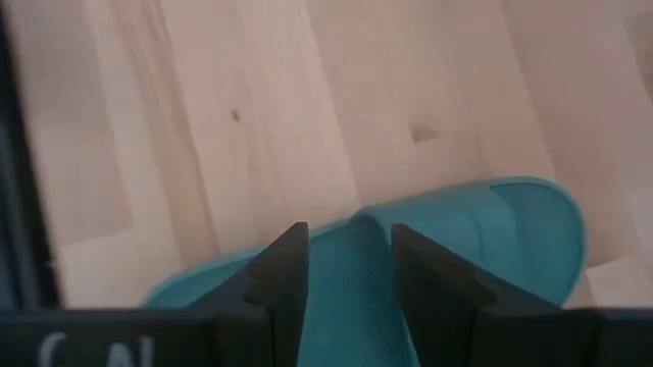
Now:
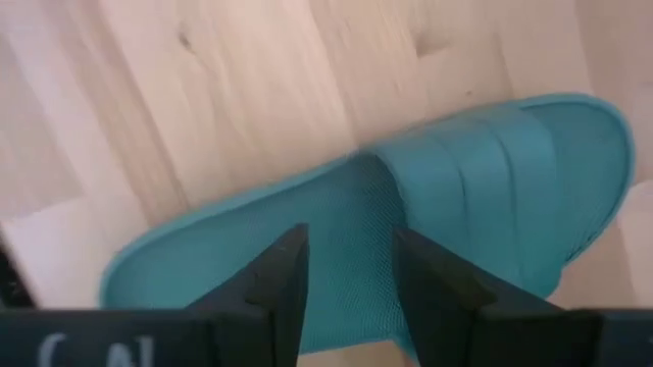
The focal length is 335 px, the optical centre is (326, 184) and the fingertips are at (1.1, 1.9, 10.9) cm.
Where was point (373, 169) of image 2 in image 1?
[371, 233]
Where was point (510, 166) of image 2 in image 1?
[480, 233]
